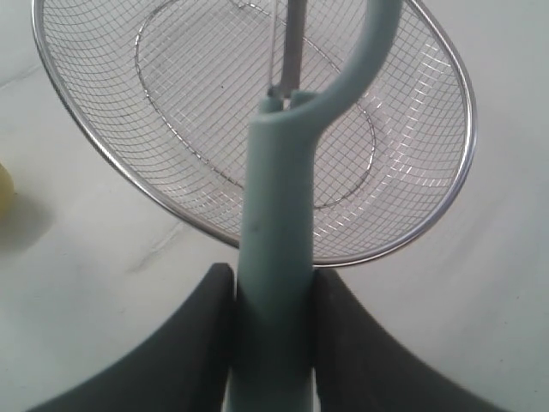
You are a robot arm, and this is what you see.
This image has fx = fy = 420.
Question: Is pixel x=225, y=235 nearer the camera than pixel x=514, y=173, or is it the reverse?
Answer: Pixel x=225, y=235 sits closer.

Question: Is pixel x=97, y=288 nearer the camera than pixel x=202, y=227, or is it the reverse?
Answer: Pixel x=202, y=227 sits closer.

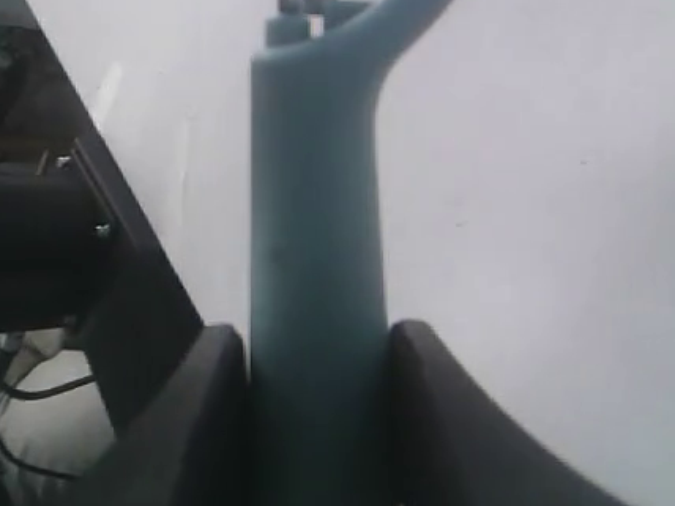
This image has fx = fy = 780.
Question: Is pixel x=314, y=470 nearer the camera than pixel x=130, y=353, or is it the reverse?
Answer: Pixel x=314, y=470 sits closer.

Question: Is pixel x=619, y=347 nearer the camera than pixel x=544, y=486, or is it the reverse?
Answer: Pixel x=544, y=486 sits closer.

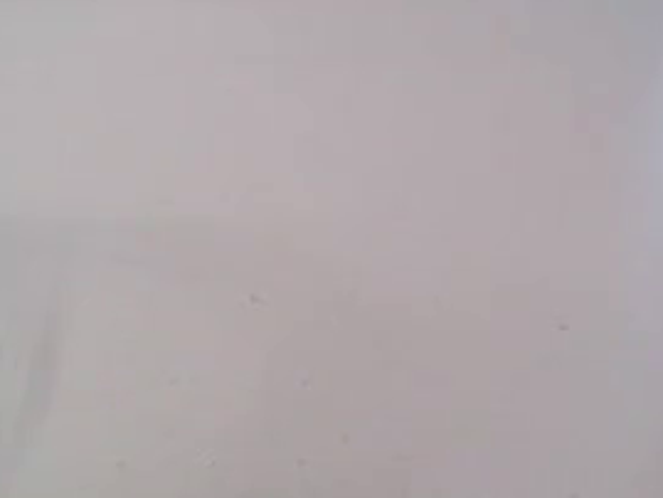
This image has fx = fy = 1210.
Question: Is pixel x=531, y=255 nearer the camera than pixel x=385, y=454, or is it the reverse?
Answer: Pixel x=385, y=454 sits closer.

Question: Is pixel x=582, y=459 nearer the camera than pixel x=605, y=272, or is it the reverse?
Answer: Pixel x=582, y=459 sits closer.

